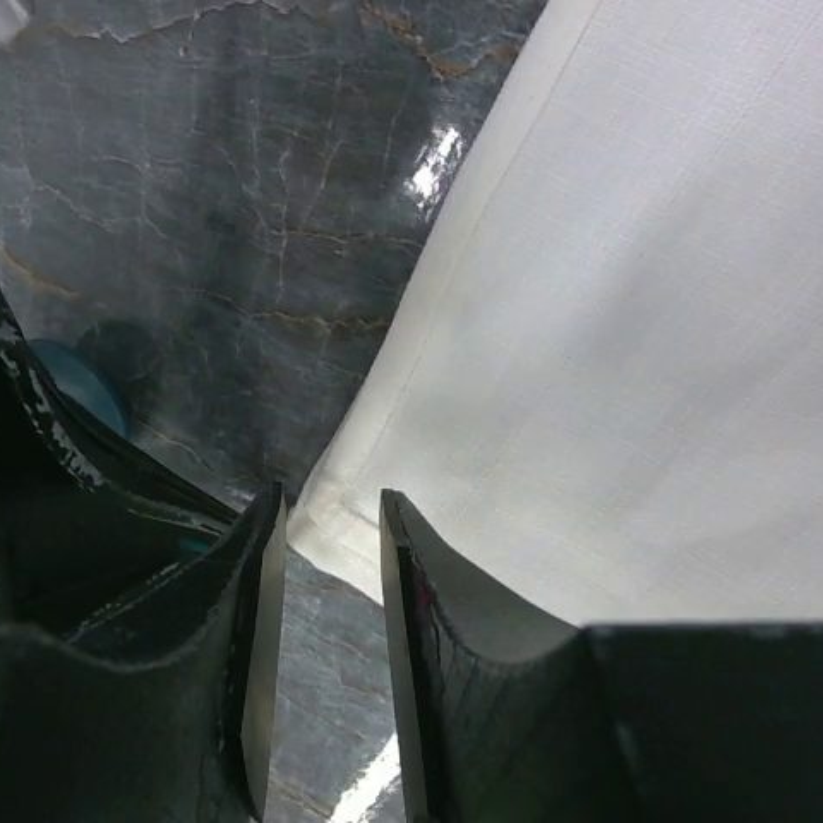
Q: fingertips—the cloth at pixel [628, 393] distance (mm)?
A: 75 mm in a straight line.
